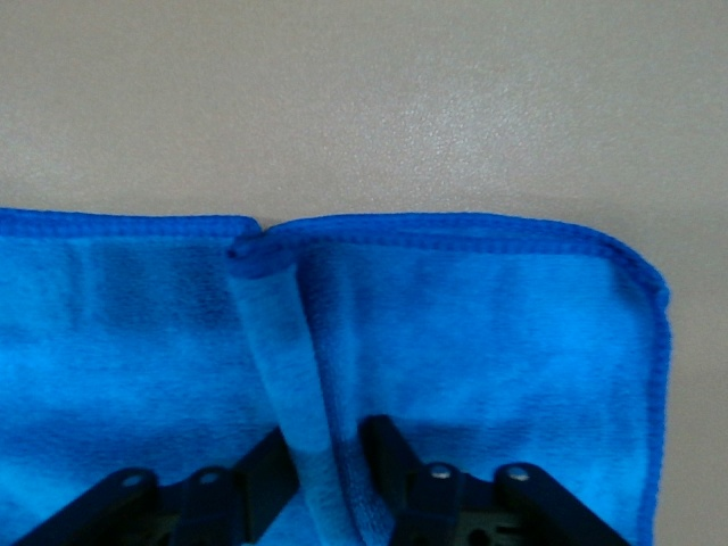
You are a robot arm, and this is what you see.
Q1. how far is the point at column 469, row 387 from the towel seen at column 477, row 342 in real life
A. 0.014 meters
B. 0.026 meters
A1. A

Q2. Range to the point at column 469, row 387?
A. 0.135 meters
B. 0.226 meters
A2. A

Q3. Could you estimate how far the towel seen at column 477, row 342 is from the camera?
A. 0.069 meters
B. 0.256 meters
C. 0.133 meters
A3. C

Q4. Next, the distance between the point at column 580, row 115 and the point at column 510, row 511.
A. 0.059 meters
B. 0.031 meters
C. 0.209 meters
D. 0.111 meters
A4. D

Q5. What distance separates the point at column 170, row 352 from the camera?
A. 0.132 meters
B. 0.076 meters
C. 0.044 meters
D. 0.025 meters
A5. A

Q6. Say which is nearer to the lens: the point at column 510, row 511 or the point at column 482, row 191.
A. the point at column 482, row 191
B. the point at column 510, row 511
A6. B

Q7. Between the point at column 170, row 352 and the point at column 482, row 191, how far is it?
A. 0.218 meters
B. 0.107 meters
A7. B

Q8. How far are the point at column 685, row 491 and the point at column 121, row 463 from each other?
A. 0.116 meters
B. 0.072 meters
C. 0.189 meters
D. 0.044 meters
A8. C

